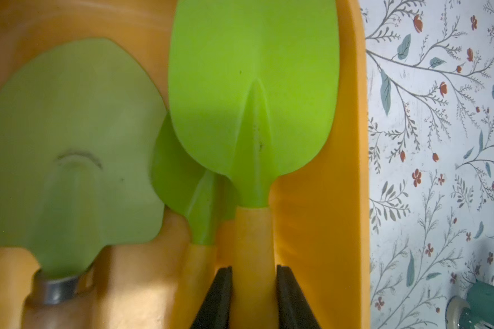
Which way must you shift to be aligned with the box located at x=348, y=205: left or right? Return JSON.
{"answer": "right"}

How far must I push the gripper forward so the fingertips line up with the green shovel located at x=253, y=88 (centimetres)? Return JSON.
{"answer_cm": 2.4}

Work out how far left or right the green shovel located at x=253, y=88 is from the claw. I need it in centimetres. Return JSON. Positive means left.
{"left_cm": -0.1}

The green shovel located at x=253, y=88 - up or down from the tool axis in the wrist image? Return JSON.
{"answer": "up"}

